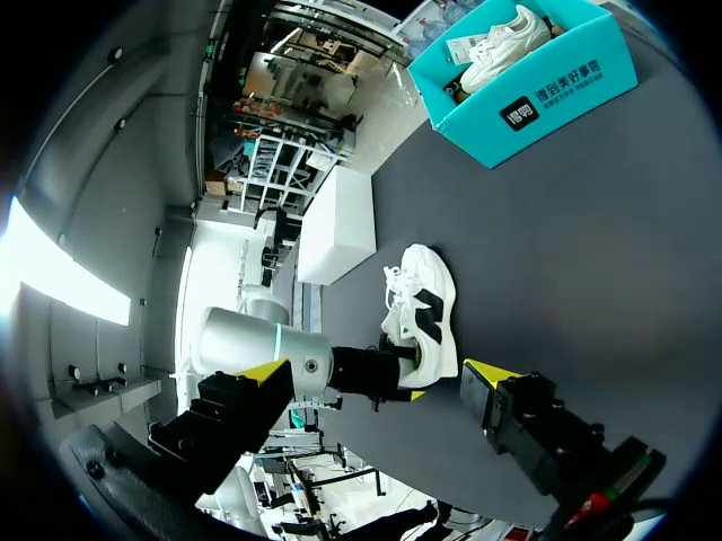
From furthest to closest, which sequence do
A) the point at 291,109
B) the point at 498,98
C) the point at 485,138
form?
the point at 291,109
the point at 485,138
the point at 498,98

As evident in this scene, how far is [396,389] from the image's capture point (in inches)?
12.88

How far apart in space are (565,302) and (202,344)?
1.580 ft

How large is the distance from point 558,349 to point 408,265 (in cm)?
33.4

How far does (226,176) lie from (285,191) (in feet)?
3.943

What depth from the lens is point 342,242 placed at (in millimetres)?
647

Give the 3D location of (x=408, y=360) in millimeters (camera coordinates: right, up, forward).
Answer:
(57, -151, 413)

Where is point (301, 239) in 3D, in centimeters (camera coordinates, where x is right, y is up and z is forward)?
(-32.3, 16.1, 96.2)

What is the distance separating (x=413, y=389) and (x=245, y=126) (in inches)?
143.54

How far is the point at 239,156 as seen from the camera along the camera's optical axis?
2869mm

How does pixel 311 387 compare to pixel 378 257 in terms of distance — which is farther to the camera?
pixel 378 257

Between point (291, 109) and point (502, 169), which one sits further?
point (291, 109)

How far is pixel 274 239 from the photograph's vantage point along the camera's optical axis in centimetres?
344.7

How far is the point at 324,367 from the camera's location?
28.7 centimetres

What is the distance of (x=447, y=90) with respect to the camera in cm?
44.9

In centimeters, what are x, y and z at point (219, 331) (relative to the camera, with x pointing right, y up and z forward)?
(-19.0, -6.5, 23.3)

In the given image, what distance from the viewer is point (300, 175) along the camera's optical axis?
4.117m

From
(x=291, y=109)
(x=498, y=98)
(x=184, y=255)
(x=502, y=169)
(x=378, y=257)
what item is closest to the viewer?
(x=498, y=98)

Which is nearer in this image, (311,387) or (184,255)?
(311,387)

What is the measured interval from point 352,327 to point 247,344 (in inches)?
21.60

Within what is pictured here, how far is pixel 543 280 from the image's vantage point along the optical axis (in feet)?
0.966

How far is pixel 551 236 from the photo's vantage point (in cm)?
28.7

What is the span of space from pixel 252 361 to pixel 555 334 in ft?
1.333
